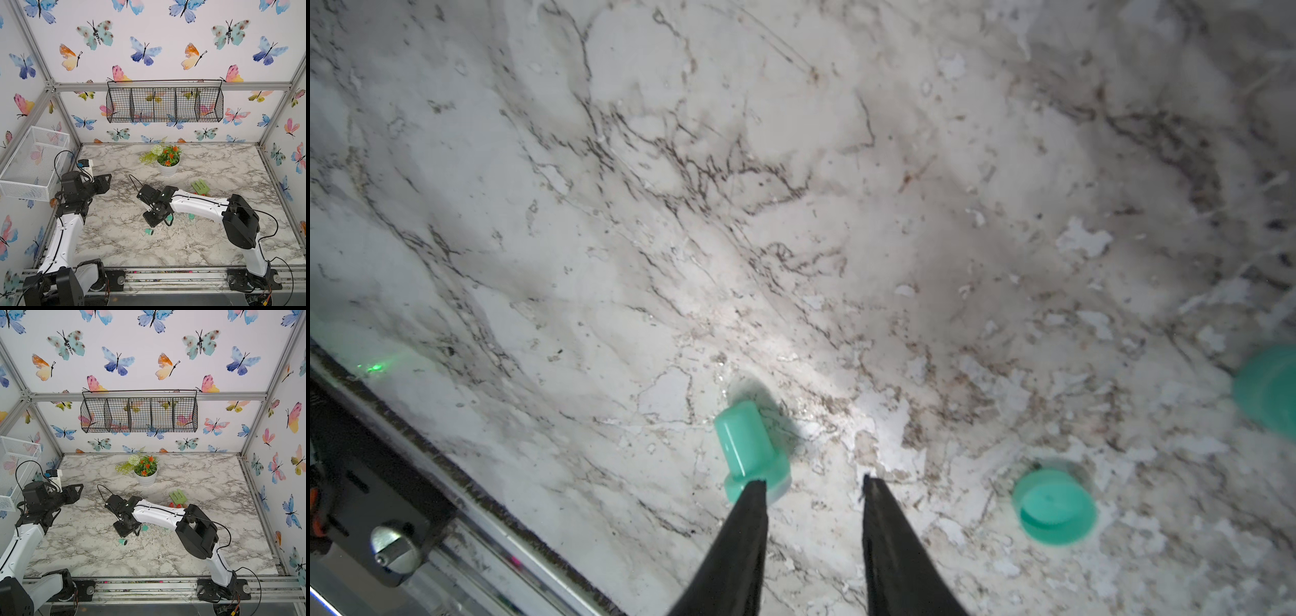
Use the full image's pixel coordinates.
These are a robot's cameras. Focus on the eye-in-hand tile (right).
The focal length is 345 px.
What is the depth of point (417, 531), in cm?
18.1
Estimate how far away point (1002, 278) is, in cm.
12.0
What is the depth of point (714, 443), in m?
0.155
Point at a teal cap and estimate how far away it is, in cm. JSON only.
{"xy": [1054, 506], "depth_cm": 13.0}
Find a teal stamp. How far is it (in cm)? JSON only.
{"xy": [749, 454], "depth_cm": 13.1}
